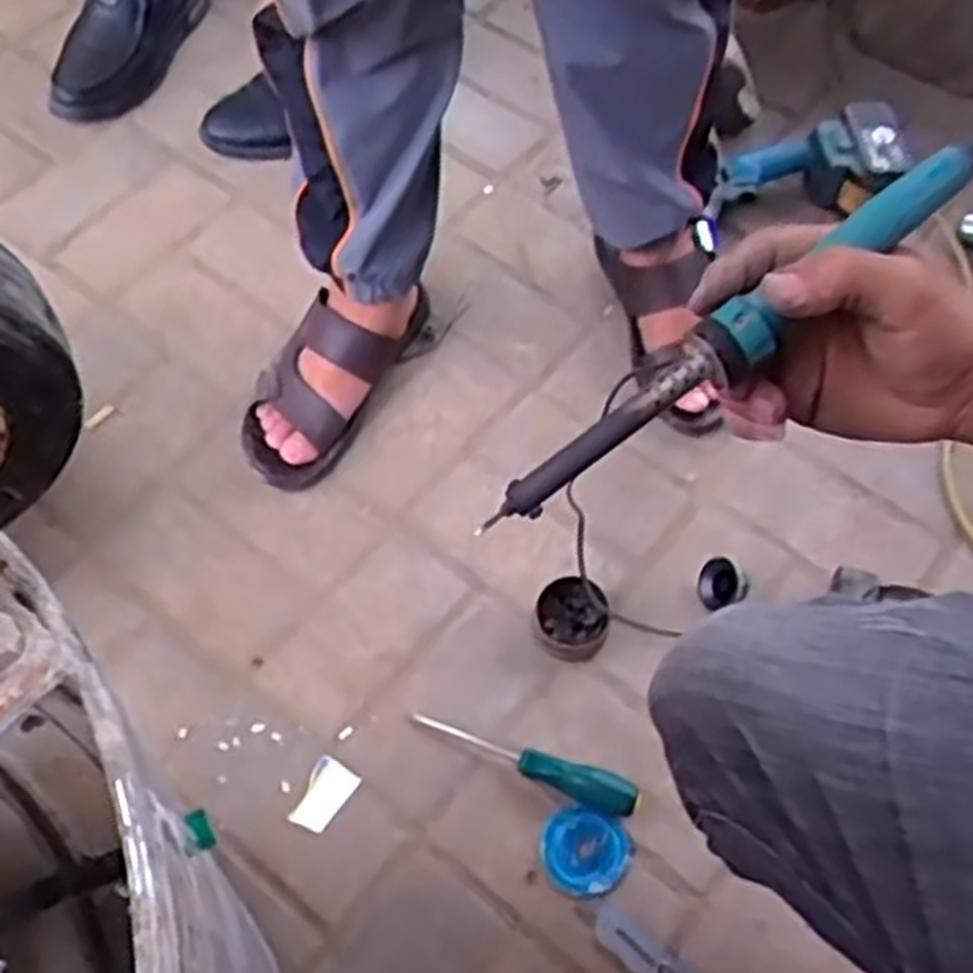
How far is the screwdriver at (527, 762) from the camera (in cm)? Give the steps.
Edge pixels: (413, 714), (636, 808)
True size parallel to the image plane ≈ 19.5 cm
Apparent size = √((636 - 413)² + (808 - 714)²) = 242 px
Focal length ≈ 1070 px
Distance from the camera = focal length · true size / apparent size = 1070 · 19.5 / 242 = 86.2 cm
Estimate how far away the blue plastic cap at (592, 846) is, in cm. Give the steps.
Edge pixels: (539, 852), (634, 852)
True size parallel to the image plane ≈ 7.4 cm
Apparent size = 634 - 539 = 95 px
Distance from the camera = focal length · true size / apparent size = 1070 · 7.4 / 95 = 83.3 cm
